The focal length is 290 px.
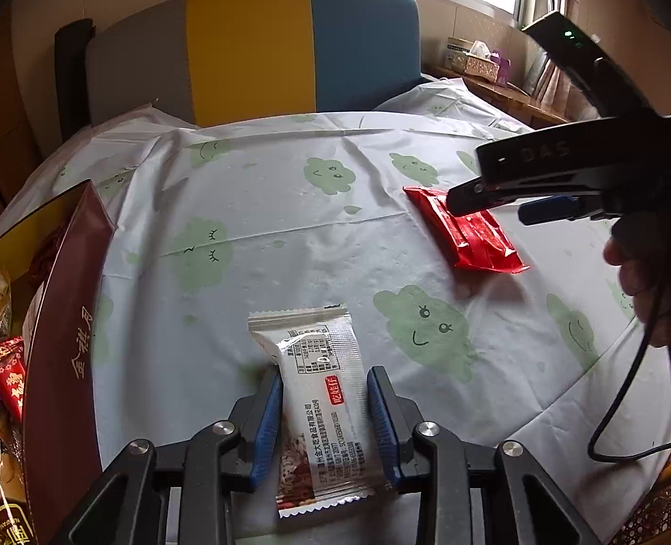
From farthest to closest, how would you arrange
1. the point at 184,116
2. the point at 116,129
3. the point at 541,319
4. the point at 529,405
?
the point at 184,116 → the point at 116,129 → the point at 541,319 → the point at 529,405

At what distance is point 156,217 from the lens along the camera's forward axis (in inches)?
8.05

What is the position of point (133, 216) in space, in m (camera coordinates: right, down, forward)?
(-0.177, -0.054, 0.206)

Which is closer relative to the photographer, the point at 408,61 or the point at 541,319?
the point at 541,319

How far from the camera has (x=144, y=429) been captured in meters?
0.097

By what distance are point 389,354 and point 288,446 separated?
6.6 cm

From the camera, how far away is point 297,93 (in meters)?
0.761

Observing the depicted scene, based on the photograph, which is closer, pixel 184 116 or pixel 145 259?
pixel 145 259

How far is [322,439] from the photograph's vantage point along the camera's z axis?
0.317 ft

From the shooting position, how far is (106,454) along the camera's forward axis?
84mm

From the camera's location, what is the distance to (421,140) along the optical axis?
0.330 metres

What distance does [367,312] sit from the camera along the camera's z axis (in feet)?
0.499

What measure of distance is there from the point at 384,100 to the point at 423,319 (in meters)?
0.910

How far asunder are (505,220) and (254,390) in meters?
0.248

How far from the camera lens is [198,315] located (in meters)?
0.142

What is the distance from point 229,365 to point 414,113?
84.8 cm

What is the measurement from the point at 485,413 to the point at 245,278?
14.9 cm

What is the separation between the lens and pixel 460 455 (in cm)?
6.1

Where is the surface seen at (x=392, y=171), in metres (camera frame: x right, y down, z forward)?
(0.056, -0.099, 0.265)

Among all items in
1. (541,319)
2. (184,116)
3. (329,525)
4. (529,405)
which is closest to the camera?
(329,525)

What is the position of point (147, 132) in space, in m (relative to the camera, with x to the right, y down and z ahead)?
(-0.310, -0.243, 0.366)

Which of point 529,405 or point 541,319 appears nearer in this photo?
point 529,405

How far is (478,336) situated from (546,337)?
58mm
